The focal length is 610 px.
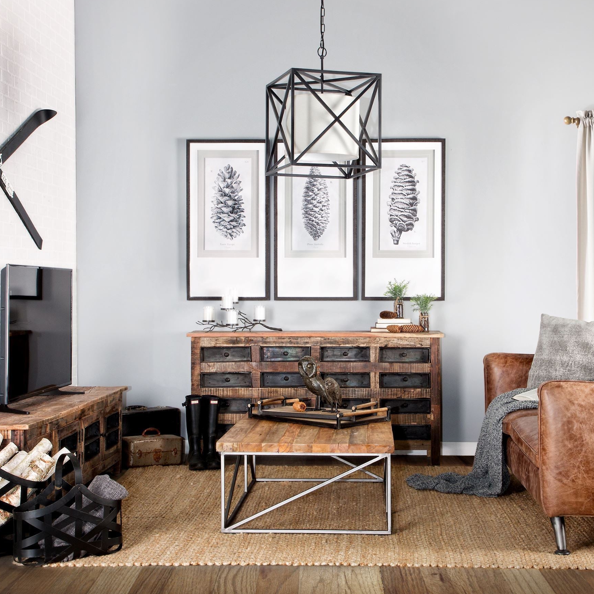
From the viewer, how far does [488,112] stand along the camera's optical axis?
13.7 ft

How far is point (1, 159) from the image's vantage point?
3456 millimetres

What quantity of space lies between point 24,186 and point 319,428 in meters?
2.33

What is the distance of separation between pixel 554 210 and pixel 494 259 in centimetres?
53

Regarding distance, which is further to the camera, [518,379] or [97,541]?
[518,379]

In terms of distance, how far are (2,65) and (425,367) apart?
306 cm

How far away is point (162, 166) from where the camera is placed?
4.27 meters

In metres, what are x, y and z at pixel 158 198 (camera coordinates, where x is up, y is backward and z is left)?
(0.69, -4.28, 0.97)

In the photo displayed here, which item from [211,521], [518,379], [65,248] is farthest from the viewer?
[65,248]

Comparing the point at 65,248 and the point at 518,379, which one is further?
the point at 65,248

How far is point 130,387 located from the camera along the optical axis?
420 cm

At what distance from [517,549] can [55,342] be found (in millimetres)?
2506

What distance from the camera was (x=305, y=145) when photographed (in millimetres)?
2384

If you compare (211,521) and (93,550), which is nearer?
(93,550)

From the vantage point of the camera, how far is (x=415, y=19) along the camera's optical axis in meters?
4.22

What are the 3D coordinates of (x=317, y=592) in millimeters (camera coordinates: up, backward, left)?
(-1046, -2144, -72)

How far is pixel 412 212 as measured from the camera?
4.20 meters

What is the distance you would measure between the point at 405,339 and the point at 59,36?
120 inches

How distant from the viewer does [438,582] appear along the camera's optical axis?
2210 millimetres

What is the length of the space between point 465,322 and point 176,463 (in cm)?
215

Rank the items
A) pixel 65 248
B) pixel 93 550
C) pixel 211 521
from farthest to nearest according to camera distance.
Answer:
pixel 65 248
pixel 211 521
pixel 93 550

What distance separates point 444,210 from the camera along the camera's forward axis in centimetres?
417

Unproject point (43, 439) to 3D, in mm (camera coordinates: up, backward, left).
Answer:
(-630, -2692, 1119)
